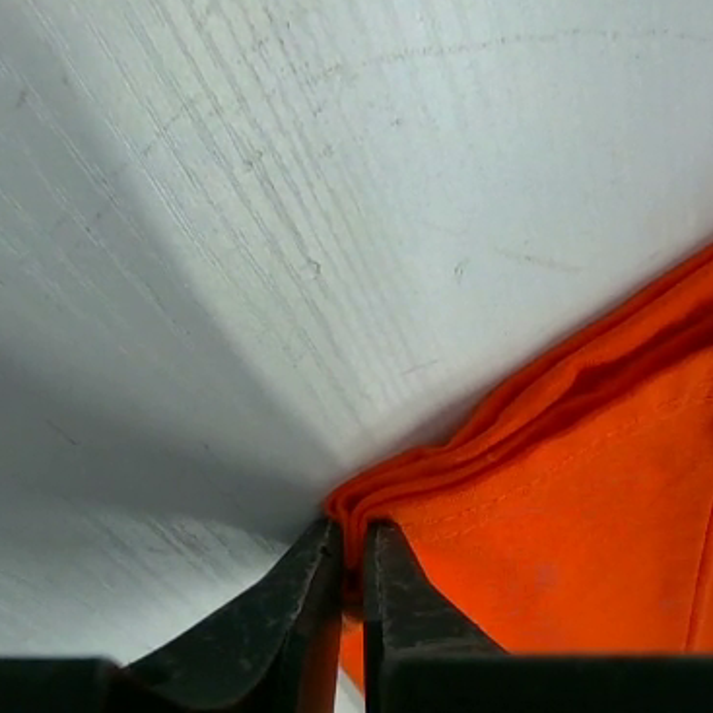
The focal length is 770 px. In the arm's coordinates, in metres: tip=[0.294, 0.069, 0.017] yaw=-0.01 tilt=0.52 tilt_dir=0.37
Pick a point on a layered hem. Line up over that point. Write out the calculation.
Layered hem: at (416, 504)
Going straight down, the gripper lands at: (345, 527)
Error right in the image ≈ 0.012 m
Error up in the image ≈ 0.008 m
Image right, in the arm's axes = (cos(yaw), sin(yaw)) = (cos(-0.01), sin(-0.01)) = (1.000, -0.010)
Image up, in the arm's axes = (-sin(yaw), cos(yaw)) = (0.010, 1.000)
Move = error right · image right + error up · image up = 0.012 · (1.000, -0.010) + 0.008 · (0.010, 1.000) = (0.012, 0.008) m
New position = tip + move = (0.294, 0.069) + (0.012, 0.008) = (0.306, 0.077) m
Distance to move = √(0.012² + 0.008²) = 0.014 m
Lined up to begin with (within 0.02 m)? 0.014 < 0.02, so yes
